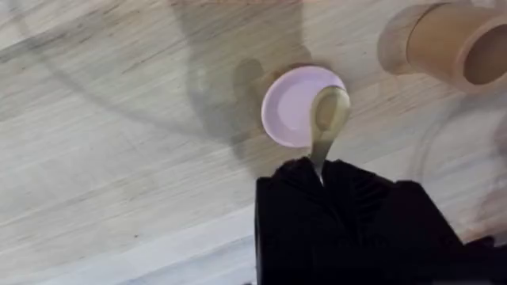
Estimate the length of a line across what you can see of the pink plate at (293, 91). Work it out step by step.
Physical size ≈ 7.6 cm
Edges: (275, 140), (320, 67)
Size in the image = √((320 − 275)² + (140 − 67)²) = 86 px
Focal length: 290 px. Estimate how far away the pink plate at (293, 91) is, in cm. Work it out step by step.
Depth = focal length × physical size ÷ size in the image = 290 × 7.6 ÷ 86 = 25.6 cm
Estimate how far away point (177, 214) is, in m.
0.32
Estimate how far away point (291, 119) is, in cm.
26.8
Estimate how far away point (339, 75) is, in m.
0.26
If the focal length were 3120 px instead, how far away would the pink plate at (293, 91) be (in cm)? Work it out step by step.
Depth = focal length × physical size ÷ size in the image = 3120 × 7.6 ÷ 86 = 275.7 cm
